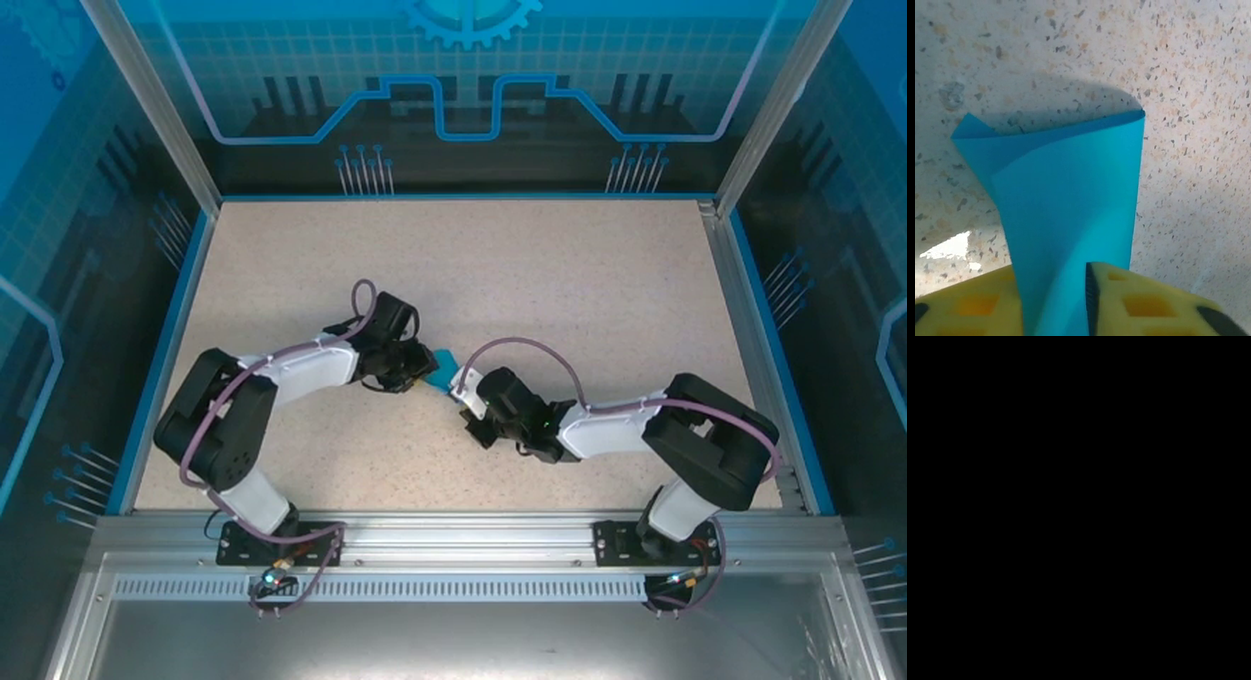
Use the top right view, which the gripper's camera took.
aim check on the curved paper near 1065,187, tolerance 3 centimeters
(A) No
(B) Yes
B
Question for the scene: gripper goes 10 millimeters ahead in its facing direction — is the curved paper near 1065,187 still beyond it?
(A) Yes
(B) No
A
